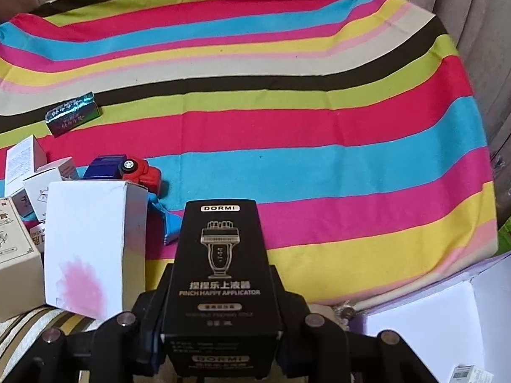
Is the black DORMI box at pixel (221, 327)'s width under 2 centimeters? no
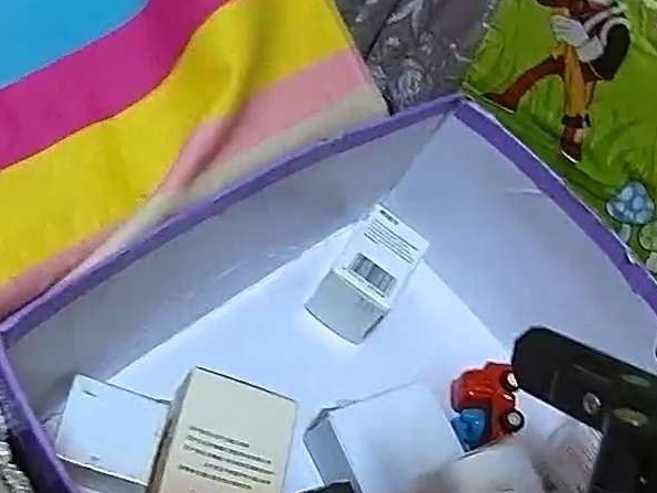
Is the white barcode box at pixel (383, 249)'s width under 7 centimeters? yes
